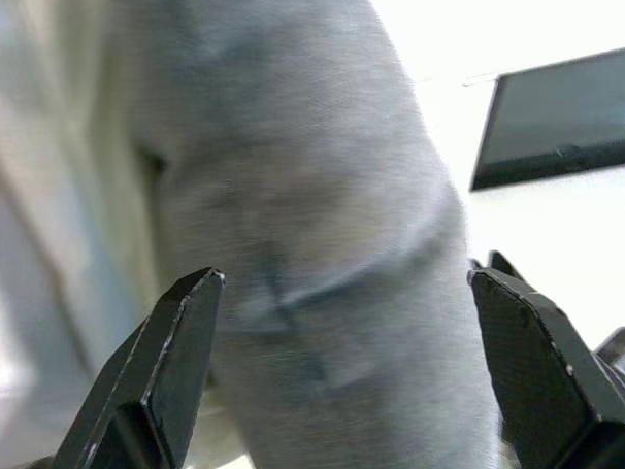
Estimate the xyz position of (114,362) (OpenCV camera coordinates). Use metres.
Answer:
(-0.034, 0.022, 0.073)

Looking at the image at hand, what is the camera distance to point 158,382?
0.236 ft

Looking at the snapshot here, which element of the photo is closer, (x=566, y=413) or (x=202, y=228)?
(x=566, y=413)

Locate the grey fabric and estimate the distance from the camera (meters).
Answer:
(308, 248), 0.113 meters

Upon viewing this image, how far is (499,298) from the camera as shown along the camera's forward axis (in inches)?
3.76

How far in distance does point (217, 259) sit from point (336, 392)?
0.161 ft

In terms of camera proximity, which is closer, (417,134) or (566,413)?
(566,413)

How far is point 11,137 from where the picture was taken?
0.15 m

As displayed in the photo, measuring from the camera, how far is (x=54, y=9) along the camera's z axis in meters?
0.15

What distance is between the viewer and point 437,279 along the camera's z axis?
0.11m

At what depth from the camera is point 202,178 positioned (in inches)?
4.58

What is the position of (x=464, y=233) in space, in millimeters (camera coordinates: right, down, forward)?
(44, 0, 122)

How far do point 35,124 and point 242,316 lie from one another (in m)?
0.11

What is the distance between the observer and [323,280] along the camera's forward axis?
11.5cm

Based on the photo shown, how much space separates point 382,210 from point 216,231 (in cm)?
4.6

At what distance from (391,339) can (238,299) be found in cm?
4.2

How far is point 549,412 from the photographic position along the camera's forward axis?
0.249 feet
